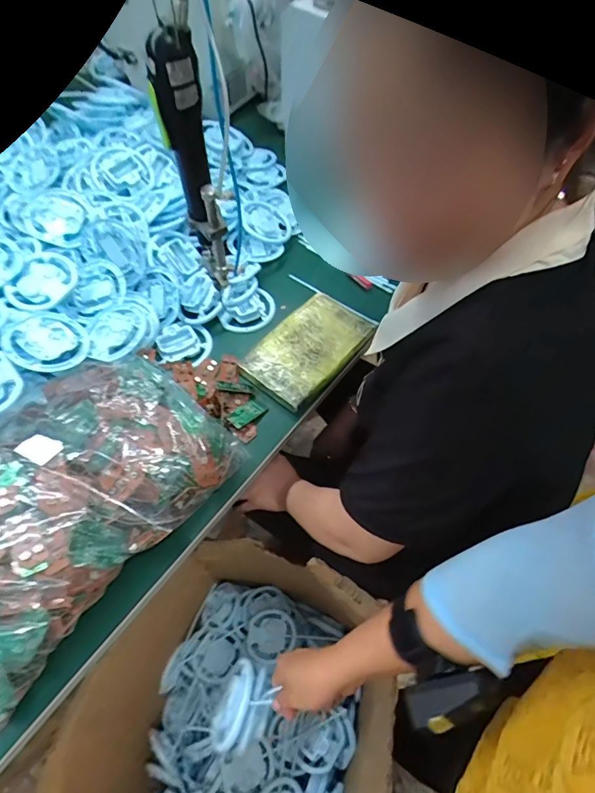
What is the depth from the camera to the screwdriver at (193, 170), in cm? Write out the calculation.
Opposite edges: (172, 24), (216, 284)
True span across the line of sight ~ 29.6 cm
Span in pixels = sqrt((216 - 172)**2 + (284 - 24)**2) = 264 px
Focal length ~ 420 px
Distance = focal length * true span / span in pixels = 420 * 29.6 / 264 = 47.1 cm
